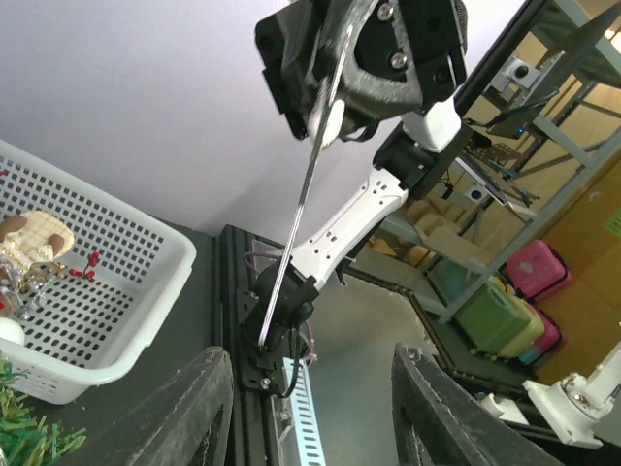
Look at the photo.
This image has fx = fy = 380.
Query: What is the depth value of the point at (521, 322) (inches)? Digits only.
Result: 109.3
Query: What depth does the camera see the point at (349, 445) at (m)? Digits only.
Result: 0.542
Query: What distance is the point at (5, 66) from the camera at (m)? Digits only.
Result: 0.598
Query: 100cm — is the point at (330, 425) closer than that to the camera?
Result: yes
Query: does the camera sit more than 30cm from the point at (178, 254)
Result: yes
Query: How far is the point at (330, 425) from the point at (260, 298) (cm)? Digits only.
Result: 21.4
